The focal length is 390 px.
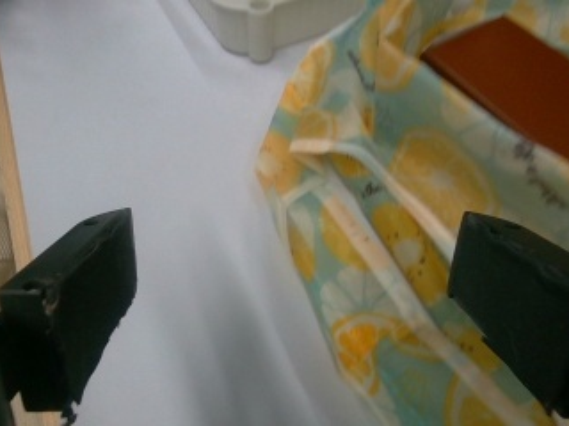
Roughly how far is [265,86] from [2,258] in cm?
19.9

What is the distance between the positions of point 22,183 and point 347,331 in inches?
7.33

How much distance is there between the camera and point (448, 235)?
0.166 meters

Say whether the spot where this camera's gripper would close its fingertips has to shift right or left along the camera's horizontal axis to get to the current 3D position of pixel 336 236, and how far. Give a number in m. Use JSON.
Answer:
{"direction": "right", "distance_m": 0.024}

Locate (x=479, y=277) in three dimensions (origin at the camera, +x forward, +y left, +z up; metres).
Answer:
(0.086, -0.041, -0.014)

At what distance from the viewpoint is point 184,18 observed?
285mm

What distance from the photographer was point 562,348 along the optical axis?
67 mm

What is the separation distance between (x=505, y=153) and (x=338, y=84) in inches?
3.83

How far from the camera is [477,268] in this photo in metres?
0.086

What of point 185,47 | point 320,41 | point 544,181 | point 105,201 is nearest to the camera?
point 544,181

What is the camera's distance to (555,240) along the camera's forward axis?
13.7 centimetres

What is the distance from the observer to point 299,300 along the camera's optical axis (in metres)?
0.174

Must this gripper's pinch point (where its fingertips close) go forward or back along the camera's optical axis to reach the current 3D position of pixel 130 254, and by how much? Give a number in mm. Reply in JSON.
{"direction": "back", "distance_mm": 24}

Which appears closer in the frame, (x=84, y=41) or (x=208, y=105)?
(x=208, y=105)

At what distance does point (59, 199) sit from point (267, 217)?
11.1 centimetres

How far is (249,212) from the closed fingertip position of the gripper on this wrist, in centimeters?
8.6

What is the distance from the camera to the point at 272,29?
0.794 ft

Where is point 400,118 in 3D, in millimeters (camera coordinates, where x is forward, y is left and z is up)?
(167, -49, 40)

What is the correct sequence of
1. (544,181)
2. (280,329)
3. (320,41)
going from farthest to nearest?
(320,41) > (280,329) > (544,181)

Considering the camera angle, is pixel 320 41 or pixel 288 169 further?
pixel 320 41

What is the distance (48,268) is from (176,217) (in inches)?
5.10

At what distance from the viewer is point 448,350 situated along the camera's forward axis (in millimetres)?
148

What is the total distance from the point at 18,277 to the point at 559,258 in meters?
0.096

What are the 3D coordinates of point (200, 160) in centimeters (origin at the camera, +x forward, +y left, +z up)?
(21.4, 4.7, 2.9)

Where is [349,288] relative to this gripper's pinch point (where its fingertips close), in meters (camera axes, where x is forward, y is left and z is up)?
(0.058, -0.028, -0.026)

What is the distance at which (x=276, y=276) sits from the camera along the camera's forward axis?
17.9cm

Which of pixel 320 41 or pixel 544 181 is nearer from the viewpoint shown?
pixel 544 181
